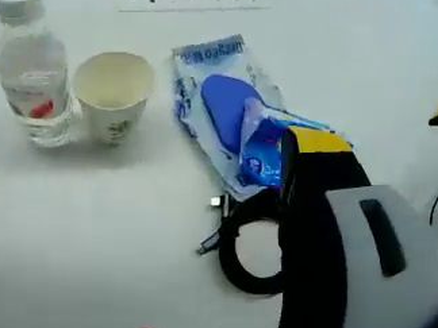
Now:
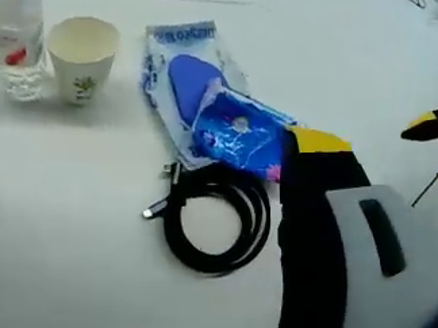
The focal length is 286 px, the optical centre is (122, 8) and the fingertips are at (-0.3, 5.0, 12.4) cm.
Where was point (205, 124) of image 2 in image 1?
[251, 151]
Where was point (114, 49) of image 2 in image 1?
[148, 89]
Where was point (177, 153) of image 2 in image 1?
[224, 184]
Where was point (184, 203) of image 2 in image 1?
[237, 233]
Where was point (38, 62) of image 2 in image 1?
[65, 109]
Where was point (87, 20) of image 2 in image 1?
[115, 56]
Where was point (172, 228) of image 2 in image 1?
[228, 260]
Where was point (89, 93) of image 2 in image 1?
[124, 133]
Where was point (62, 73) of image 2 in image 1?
[93, 116]
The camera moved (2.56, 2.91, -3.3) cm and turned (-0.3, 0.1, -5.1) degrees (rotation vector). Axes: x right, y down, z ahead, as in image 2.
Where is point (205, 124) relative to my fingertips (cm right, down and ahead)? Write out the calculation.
Same point in image 1: (251, 151)
Lens distortion: too large to triangulate
Estimated depth ≈ 26.2 cm
Right of the camera ≈ 8.4 cm
Down from the camera ≈ 11.6 cm
From the fingertips = (right, down, depth) − fingertips = (8.4, 11.6, 26.2) − (-0.3, 5.0, 12.4) = (8.7, 6.6, 13.8) cm
Between the fingers? no
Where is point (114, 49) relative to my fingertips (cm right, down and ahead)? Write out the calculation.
Same point in image 1: (148, 89)
Lens distortion: small
Without the rotation = (148, 89) rotated by (0.3, -0.1, 5.1) degrees = (140, 89)
Disparity in y = 89 − 49 = 40 px
Pixels from centre = 89 − 8 = 81 px
Depth = (focal length × move down − pixels from centre × move ahead) ÷ disparity = (286 × 2.91 − 81 × (-3.3)) ÷ 40 = (832.26 − (-267.3)) ÷ 40 = 1099.56 ÷ 40 = 27.5 cm
Right of the camera = (x − centre x) × depth ÷ focal length = (114 − 122) × 27.5 ÷ 286 = -0.8 cm
Down from the camera = (y − centre y) × depth ÷ focal length = (49 − 8) × 27.5 ÷ 286 = 3.9 cm
From the fingertips = (right, down, depth) − fingertips = (-0.8, 3.9, 27.5) − (-0.3, 5.0, 12.4) = (-0.5, -1.1, 15.1) cm
Between the fingers? no
